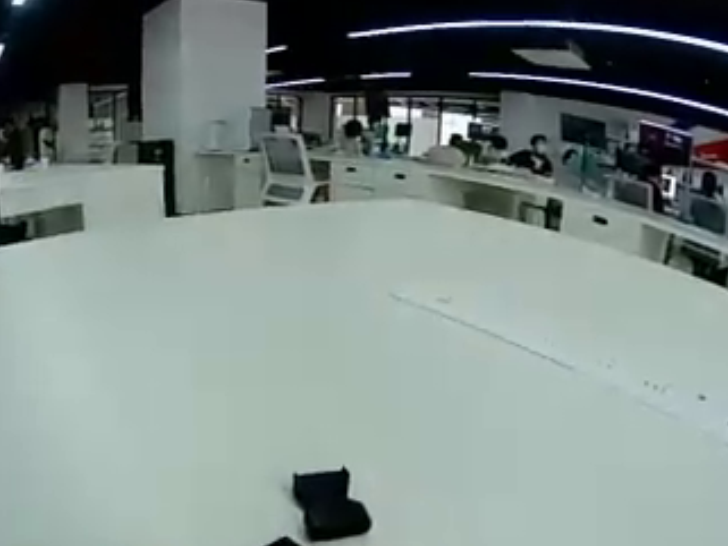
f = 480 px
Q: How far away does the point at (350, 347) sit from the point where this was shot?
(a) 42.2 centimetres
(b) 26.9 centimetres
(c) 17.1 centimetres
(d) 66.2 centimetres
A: b
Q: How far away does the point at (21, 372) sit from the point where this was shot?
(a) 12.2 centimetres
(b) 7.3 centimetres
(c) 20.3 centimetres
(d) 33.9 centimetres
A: c
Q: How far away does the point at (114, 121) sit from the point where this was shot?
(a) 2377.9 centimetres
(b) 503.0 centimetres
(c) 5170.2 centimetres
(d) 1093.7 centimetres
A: b
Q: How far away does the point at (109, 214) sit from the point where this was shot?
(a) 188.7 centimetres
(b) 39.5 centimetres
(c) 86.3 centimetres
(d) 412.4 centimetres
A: a
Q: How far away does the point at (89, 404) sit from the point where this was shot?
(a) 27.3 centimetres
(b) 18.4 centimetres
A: b
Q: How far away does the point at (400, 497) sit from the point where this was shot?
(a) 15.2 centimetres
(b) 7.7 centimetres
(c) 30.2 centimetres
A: a
